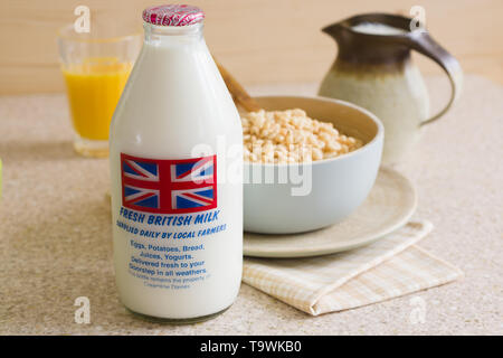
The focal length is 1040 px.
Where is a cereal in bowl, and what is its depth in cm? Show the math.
Position in the image: (292, 138)
Edges: (243, 133), (362, 144)
Size in the image = sqrt((362 - 243)^2 + (144 - 133)^2) = 120 px
Actual size ≈ 8.4 cm
Depth = focal length * actual size / size in the image = 1040 * 8.4 / 120 = 72.8 cm
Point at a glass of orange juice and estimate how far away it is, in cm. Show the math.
Position in the image: (95, 82)
Edges: (88, 156), (98, 28)
Size in the image = sqrt((98 - 88)^2 + (156 - 28)^2) = 128 px
Actual size ≈ 10.9 cm
Depth = focal length * actual size / size in the image = 1040 * 10.9 / 128 = 88.6 cm
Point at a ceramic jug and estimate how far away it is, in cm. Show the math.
Position in the image: (387, 75)
Edges: (352, 17), (419, 133)
Size in the image = sqrt((419 - 352)^2 + (133 - 17)^2) = 134 px
Actual size ≈ 10.9 cm
Depth = focal length * actual size / size in the image = 1040 * 10.9 / 134 = 84.6 cm
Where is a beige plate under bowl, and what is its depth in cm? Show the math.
Position in the image: (349, 231)
Edges: (246, 255), (414, 197)
Size in the image = sqrt((414 - 246)^2 + (255 - 197)^2) = 178 px
Actual size ≈ 12.4 cm
Depth = focal length * actual size / size in the image = 1040 * 12.4 / 178 = 72.4 cm
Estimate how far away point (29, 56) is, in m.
1.083
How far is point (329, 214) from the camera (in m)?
0.704
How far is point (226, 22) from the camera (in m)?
1.102
